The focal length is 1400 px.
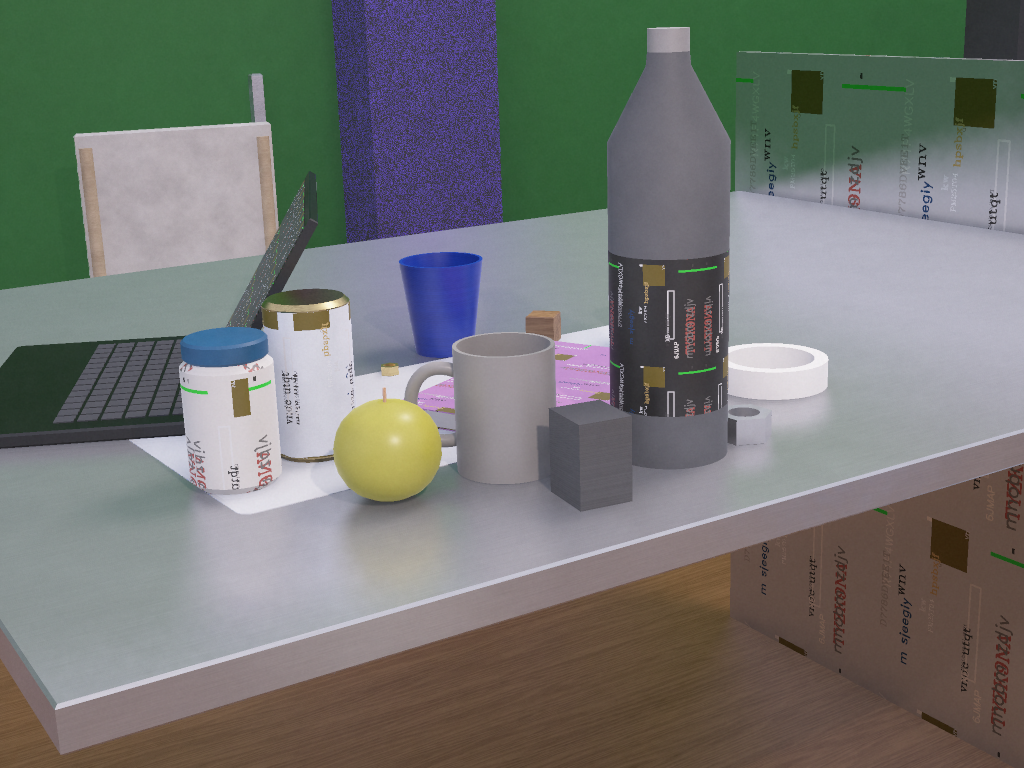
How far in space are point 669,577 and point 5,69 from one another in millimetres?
2033

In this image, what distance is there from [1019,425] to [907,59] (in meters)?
1.04

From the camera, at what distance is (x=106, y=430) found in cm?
112.5

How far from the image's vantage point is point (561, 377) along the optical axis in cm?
121.2

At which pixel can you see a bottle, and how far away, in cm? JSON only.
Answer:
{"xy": [670, 262], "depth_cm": 98.1}

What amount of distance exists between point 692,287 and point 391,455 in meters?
0.24

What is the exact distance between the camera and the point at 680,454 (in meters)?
1.02

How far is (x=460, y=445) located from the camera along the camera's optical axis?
1.02 m

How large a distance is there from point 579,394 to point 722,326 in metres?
0.18

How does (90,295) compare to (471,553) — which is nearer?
(471,553)

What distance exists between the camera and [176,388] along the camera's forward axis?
48.26 inches

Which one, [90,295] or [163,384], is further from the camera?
[90,295]

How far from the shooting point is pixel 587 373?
4.007 feet

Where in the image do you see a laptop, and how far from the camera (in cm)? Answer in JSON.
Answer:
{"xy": [130, 369], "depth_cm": 129.3}

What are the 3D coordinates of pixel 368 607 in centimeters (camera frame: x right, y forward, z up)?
(-8.3, 81.1, -12.9)

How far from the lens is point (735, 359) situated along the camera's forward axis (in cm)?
125.0

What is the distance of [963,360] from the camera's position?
4.210ft

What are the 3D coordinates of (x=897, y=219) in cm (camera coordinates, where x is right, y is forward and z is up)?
(55.7, 202.5, 23.8)

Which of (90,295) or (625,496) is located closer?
(625,496)
